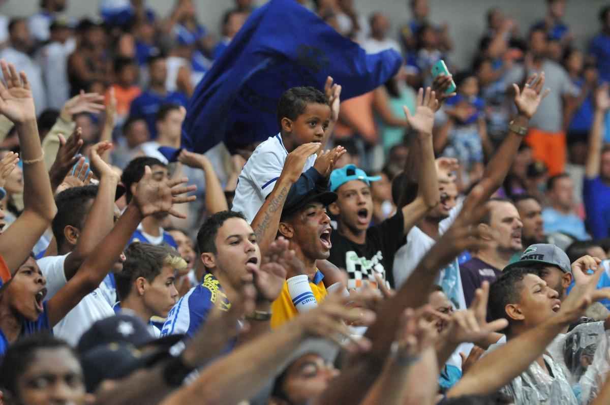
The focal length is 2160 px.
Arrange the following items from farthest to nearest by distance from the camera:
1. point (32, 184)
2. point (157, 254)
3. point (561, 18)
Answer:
point (561, 18) → point (157, 254) → point (32, 184)

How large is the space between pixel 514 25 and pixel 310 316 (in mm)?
25604

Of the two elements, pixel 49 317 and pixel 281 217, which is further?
pixel 281 217

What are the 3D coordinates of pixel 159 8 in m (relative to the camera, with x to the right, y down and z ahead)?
(-1.88, -2.51, 27.94)

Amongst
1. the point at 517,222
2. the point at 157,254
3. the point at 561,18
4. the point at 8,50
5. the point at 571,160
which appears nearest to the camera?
the point at 157,254

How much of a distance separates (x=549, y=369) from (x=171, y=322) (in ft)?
6.63

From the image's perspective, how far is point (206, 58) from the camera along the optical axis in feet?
86.1

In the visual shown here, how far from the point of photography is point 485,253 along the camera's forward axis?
14977 mm

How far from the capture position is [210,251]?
37.1 feet

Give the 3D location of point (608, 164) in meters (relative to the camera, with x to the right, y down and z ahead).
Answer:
(3.01, -0.37, 21.41)

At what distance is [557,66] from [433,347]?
21.6 meters

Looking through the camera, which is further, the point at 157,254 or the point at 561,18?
the point at 561,18

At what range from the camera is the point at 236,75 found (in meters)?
14.8

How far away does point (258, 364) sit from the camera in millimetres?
6738

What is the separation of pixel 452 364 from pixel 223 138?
353 cm

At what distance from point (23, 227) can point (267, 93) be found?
4.92 meters

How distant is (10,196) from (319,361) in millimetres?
7080

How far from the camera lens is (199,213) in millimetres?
18969

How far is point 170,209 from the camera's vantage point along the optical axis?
9992 millimetres

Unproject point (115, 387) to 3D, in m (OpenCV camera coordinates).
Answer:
(-0.61, 0.59, 6.92)

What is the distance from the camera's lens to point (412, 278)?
7.64 m

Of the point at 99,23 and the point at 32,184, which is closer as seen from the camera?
the point at 32,184

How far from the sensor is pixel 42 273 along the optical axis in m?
10.7
